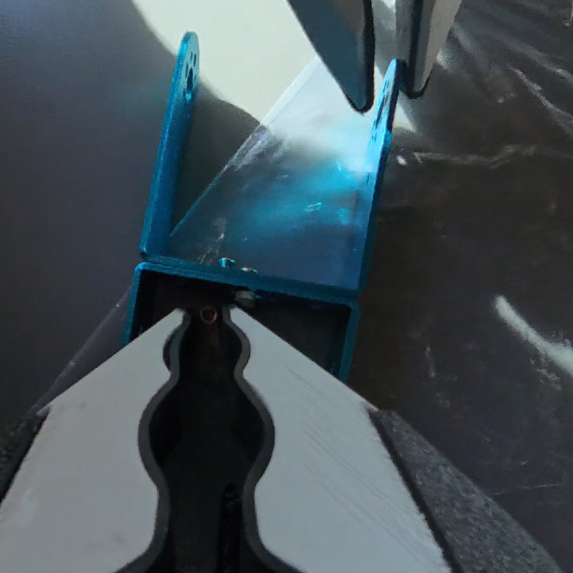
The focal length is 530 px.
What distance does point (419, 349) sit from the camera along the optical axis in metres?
0.157

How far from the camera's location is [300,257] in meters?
0.160

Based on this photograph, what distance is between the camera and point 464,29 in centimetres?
17.6

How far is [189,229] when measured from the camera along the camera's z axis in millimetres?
159

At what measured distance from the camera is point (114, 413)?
0.089 meters

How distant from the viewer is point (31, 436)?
0.268 ft
